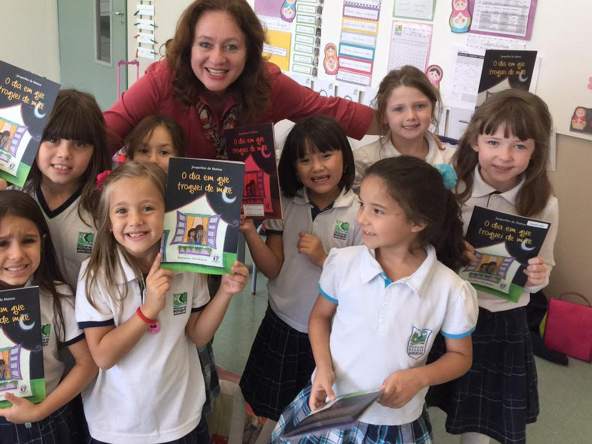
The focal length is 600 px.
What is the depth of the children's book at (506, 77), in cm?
183.7
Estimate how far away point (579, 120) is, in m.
2.453
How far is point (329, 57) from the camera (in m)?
3.236
